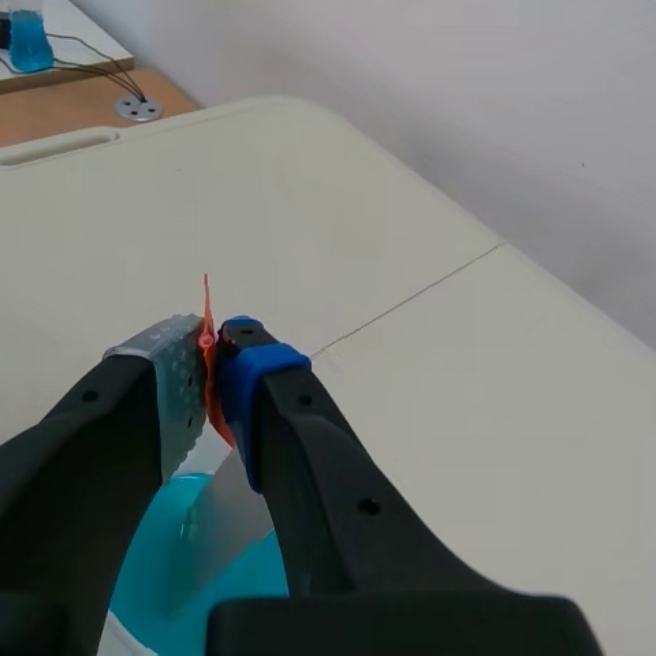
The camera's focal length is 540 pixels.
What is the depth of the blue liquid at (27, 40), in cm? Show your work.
Real span ~ 5.8 cm
Edges: (9, 45), (45, 36)
Span in pixels = sqrt((45 - 9)**2 + (45 - 36)**2) = 37 px
Distance = focal length * real span / span in pixels = 540 * 5.8 / 37 = 84.6 cm
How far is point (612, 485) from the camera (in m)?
0.316
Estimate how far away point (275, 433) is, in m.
0.091
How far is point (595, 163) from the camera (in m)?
0.502
